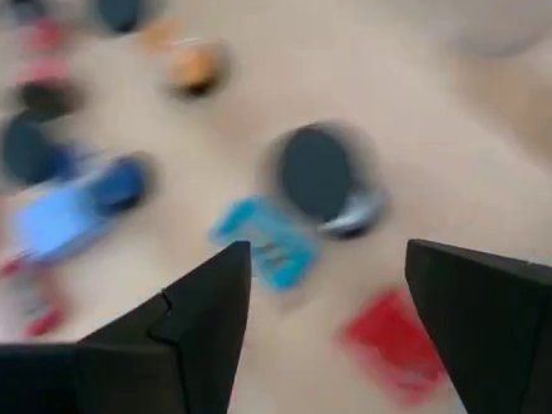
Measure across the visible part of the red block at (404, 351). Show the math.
True size ≈ 6.6 cm
Edge pixels: (365, 308), (436, 387)
Size in the image = √((436 - 365)² + (387 - 308)²) = 106 px
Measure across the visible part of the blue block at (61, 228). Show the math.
True size ≈ 4.9 cm
Edge pixels: (43, 197), (75, 252)
Size in the image = √((75 - 43)² + (252 - 197)²) = 64 px
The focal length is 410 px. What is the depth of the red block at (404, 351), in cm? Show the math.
Depth = focal length × true size / size in the image = 410 × 6.6 / 106 = 25.5 cm
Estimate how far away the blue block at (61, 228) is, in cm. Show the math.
Depth = focal length × true size / size in the image = 410 × 4.9 / 64 = 31.4 cm
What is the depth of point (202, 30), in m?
0.339
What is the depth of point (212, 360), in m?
0.072
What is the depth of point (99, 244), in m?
0.324
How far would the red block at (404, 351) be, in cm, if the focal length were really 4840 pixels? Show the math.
Depth = focal length × true size / size in the image = 4840 × 6.6 / 106 = 301.4 cm
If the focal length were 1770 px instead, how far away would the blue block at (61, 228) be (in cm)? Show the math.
Depth = focal length × true size / size in the image = 1770 × 4.9 / 64 = 135.5 cm
